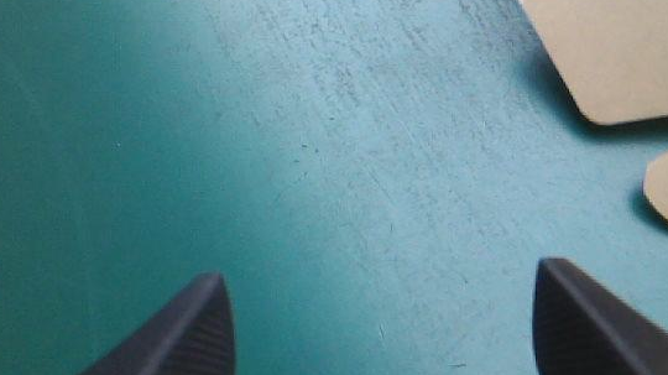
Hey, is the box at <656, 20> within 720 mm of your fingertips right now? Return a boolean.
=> True
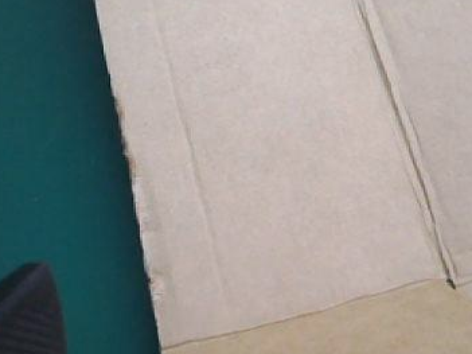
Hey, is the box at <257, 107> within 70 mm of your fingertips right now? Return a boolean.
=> False
